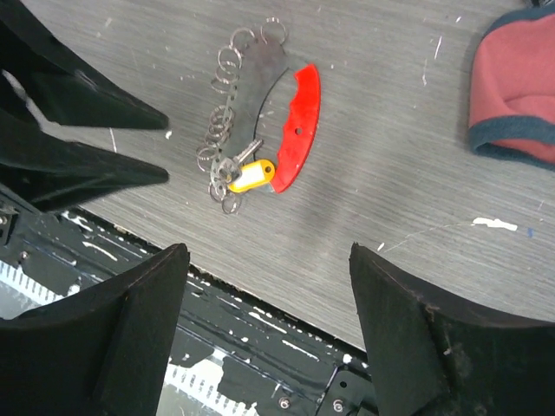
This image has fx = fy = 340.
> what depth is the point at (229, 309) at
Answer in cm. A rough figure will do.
35 cm
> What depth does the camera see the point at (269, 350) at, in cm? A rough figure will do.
34 cm
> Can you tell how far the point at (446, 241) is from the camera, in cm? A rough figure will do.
29 cm
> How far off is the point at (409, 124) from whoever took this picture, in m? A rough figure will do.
0.28 m
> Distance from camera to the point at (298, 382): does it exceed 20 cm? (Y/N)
Y
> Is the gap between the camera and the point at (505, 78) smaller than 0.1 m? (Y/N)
N
